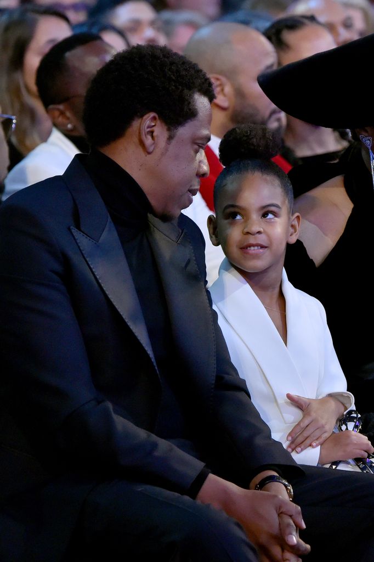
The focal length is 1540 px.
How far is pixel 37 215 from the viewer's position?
3.27 m

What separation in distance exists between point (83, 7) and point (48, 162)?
4.73m

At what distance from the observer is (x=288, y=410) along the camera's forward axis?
4055mm

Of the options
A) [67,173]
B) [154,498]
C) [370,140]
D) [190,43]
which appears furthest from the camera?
[190,43]

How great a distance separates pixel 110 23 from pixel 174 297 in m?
5.60

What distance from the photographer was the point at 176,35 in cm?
1065

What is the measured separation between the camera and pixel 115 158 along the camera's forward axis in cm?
368

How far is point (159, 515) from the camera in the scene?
2949 millimetres

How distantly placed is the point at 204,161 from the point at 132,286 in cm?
89

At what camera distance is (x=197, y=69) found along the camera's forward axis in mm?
3760

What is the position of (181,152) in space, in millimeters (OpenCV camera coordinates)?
(-14, -310, 3707)

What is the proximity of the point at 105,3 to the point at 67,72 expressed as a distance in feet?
13.9

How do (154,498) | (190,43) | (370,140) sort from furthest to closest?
(190,43), (370,140), (154,498)

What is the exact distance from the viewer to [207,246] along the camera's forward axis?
17.5 ft

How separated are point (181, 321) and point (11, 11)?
15.6 feet

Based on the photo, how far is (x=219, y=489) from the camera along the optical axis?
125 inches

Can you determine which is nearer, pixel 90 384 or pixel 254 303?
pixel 90 384

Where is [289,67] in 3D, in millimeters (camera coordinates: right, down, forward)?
(310, -645, 4652)

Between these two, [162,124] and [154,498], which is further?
[162,124]

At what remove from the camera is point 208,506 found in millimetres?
2996

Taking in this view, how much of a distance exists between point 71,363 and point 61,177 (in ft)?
2.04

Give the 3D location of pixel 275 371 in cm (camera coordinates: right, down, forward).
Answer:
(24, 24, 411)

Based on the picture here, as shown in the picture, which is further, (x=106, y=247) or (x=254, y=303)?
(x=254, y=303)
